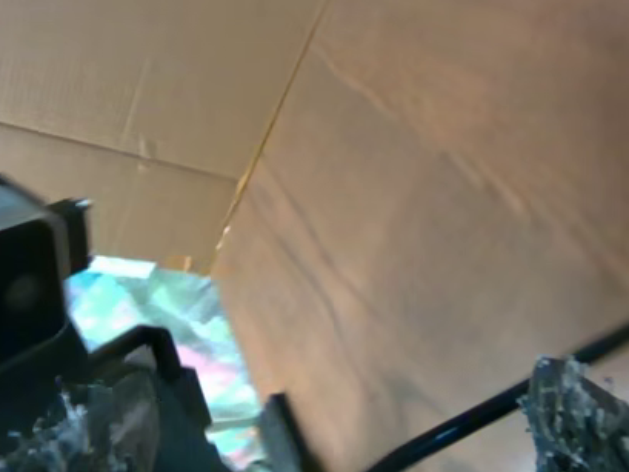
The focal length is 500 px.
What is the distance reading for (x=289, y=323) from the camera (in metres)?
0.699

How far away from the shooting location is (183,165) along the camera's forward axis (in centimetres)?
84.0

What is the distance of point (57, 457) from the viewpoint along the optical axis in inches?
2.58

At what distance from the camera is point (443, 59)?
0.527 metres

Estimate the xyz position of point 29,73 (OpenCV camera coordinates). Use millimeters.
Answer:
(-388, -223, 687)

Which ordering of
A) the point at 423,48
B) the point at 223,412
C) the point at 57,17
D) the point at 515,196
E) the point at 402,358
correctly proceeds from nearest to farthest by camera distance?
1. the point at 515,196
2. the point at 402,358
3. the point at 423,48
4. the point at 57,17
5. the point at 223,412

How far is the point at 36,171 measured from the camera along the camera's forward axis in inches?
30.20

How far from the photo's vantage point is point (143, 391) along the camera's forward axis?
0.091 metres

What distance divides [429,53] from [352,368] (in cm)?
36.5

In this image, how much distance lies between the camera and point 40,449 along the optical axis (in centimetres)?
6.7

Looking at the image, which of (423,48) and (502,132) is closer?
(502,132)

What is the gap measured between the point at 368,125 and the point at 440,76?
0.121 metres

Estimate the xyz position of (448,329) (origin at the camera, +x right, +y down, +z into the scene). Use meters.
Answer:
(0.126, 0.088, 0.466)

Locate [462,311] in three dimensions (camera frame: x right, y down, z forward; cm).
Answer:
(13.6, 6.9, 45.6)

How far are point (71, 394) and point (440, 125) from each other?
444mm

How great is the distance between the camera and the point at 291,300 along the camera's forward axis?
708 mm

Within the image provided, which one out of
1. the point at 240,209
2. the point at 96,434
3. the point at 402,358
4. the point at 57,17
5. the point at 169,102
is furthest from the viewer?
the point at 240,209

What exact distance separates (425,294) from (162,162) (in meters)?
0.519

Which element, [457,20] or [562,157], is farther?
[457,20]

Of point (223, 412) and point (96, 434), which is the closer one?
point (96, 434)

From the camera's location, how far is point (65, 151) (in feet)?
2.511

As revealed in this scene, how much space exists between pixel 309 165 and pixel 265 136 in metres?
0.170

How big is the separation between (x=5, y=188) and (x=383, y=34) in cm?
56.6
